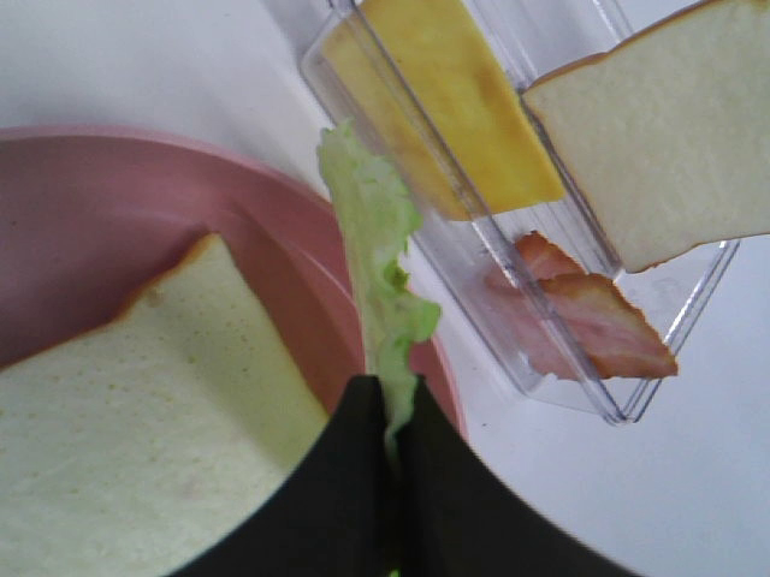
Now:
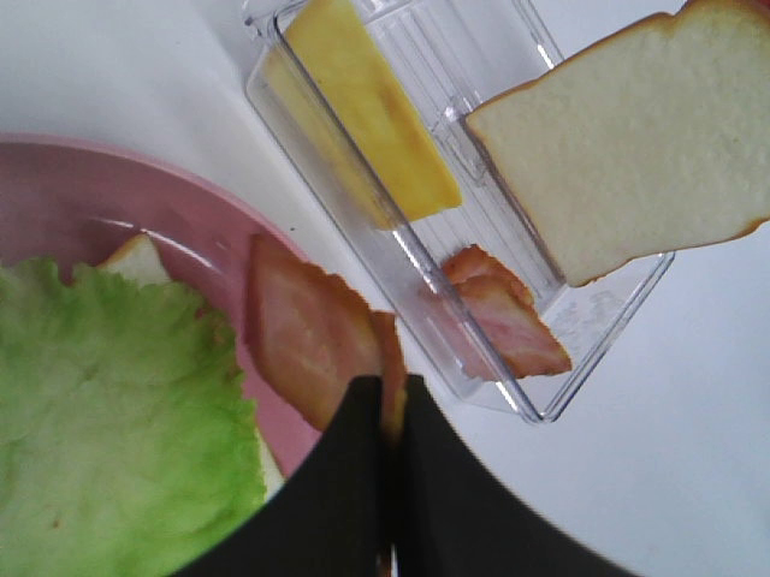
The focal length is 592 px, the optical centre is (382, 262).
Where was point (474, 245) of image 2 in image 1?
[534, 232]
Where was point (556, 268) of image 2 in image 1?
[612, 253]
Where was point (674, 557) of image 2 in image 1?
[722, 541]
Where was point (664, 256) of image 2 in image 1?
[728, 243]
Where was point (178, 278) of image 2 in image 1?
[246, 278]
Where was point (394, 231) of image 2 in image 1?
[473, 223]
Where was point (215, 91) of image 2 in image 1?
[269, 70]
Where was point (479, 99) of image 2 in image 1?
[534, 72]
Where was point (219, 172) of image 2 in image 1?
[277, 159]
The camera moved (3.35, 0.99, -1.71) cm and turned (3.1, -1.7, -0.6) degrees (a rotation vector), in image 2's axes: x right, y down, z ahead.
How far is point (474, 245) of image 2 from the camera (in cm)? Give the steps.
In image 1: (534, 232)
Lens distortion: small
Corrected for the turn = (534, 232) rotated by (-3.1, 1.7, 0.6) degrees = (553, 266)
Disparity in x = 553 − 474 = 79 px
Pixels from centre = 553 − 382 = 171 px
Depth = (focal length × move right − pixels from centre × move ahead) ÷ disparity = (592 × 3.35 − 171 × (-1.71)) ÷ 79 = (1983.2 − (-292.41)) ÷ 79 = 2275.61 ÷ 79 = 28.8 cm
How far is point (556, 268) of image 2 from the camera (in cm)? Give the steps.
In image 1: (612, 253)
Lens distortion: small
Corrected for the turn = (612, 253) rotated by (-3.1, 1.7, 0.6) degrees = (633, 288)
Disparity in x = 633 − 556 = 77 px
Pixels from centre = 633 − 382 = 251 px
Depth = (focal length × move right − pixels from centre × move ahead) ÷ disparity = (592 × 3.35 − 251 × (-1.71)) ÷ 77 = (1983.2 − (-429.21)) ÷ 77 = 2412.41 ÷ 77 = 31.3 cm
